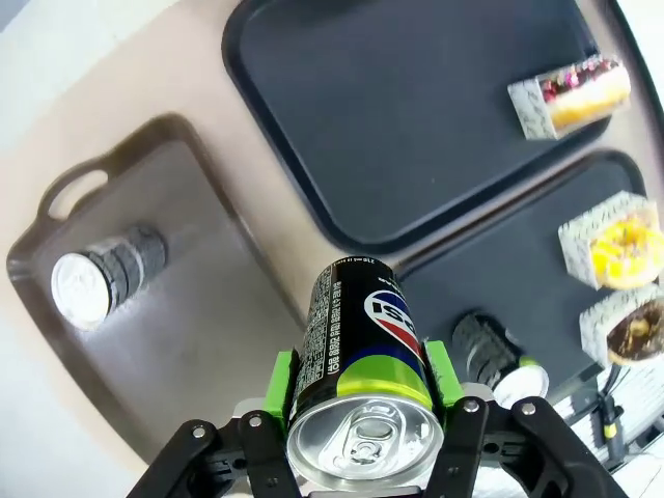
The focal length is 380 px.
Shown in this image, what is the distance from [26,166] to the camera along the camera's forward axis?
0.997ft

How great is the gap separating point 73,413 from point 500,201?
0.580 m

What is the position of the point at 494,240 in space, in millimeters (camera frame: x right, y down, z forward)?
(156, -14, 339)

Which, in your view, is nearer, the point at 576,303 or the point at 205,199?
the point at 205,199

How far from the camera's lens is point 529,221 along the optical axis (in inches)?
13.17

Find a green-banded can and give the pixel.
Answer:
[358,354]

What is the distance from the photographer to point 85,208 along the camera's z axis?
0.317 m

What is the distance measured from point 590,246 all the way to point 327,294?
27.1cm

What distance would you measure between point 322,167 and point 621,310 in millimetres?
363

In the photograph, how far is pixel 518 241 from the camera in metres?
0.339

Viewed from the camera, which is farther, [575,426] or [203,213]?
[575,426]

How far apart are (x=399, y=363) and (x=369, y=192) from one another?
220 millimetres

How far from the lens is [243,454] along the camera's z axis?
3.89 inches

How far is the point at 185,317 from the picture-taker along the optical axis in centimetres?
35.1

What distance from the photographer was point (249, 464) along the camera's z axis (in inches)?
3.59

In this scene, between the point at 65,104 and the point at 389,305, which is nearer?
the point at 389,305

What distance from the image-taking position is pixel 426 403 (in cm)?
10.8

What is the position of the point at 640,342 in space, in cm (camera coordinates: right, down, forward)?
(33.7, 9.6, 30.3)
